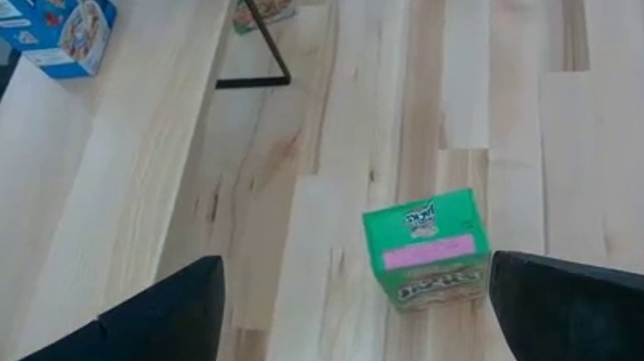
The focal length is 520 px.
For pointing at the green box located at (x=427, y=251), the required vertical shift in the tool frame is down.
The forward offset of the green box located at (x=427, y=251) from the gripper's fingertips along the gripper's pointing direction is 18.5 cm.
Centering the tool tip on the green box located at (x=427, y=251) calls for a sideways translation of 6.1 cm right.
